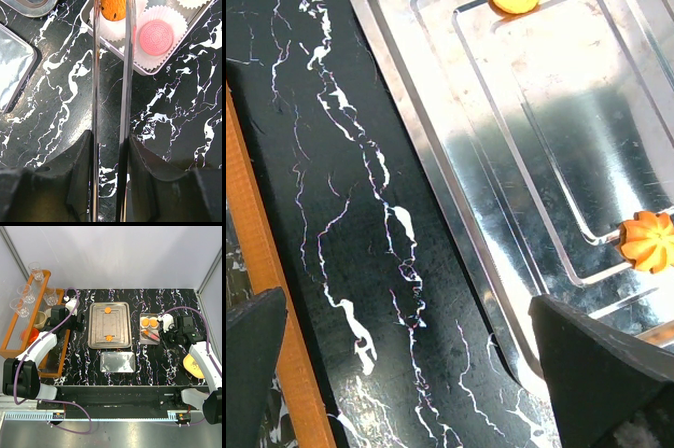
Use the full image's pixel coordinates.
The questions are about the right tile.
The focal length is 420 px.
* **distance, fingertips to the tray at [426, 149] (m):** 0.169
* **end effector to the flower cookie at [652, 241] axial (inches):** 4.0
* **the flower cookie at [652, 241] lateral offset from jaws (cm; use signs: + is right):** 15.8
